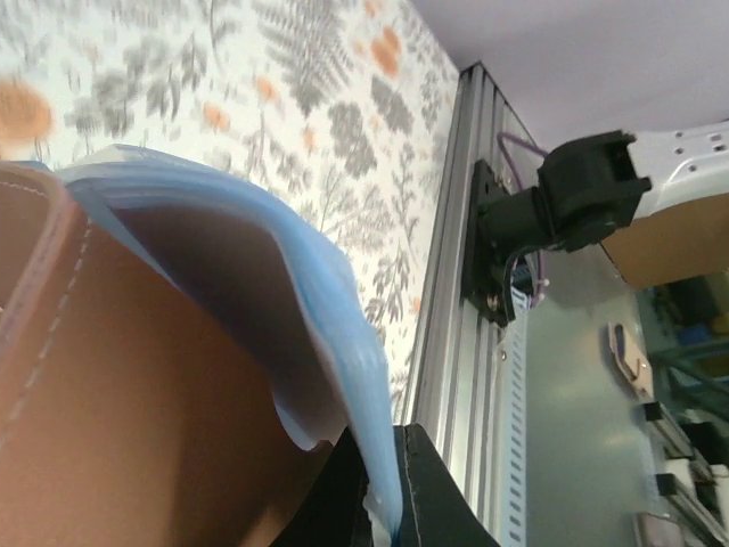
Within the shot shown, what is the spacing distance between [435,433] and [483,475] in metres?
0.062

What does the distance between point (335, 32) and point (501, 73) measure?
363 millimetres

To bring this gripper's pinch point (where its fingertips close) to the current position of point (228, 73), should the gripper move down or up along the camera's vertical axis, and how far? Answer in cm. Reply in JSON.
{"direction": "up", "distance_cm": 16.1}

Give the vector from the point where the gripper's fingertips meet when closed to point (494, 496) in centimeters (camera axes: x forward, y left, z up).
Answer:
(28.4, -9.7, -13.9)

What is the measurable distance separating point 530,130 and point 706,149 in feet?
1.302

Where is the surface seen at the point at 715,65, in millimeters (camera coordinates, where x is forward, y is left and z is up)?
(637, -468, 277)

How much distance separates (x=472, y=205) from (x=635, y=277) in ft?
1.990

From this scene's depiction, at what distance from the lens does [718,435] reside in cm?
287.1

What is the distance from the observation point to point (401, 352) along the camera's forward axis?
14.03 inches

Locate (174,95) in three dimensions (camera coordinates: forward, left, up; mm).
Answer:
(275, 105, 99)

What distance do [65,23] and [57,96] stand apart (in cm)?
4.3

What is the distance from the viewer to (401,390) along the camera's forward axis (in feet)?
1.125

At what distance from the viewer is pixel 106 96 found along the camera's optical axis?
9.57 inches

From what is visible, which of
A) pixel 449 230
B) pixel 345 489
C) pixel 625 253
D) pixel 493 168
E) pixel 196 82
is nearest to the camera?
pixel 345 489

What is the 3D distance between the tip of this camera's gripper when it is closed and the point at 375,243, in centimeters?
28.5

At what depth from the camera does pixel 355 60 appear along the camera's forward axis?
0.440 metres

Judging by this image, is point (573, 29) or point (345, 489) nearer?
point (345, 489)

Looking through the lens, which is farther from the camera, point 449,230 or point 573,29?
point 573,29

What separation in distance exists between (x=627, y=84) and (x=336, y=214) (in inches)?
22.01

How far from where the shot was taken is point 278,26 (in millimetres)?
368

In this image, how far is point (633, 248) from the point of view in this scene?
87.8cm

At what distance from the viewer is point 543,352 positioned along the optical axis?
0.536 meters

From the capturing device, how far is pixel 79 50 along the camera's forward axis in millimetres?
240

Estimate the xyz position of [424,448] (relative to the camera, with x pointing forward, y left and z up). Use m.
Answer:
(0.079, -0.010, -0.028)

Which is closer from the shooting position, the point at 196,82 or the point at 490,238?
the point at 196,82

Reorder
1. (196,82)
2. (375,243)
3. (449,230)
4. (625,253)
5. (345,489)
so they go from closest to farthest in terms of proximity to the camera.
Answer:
(345,489), (196,82), (375,243), (449,230), (625,253)

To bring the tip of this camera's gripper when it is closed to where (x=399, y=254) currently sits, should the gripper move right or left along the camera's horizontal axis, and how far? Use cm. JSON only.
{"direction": "right", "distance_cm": 2.4}
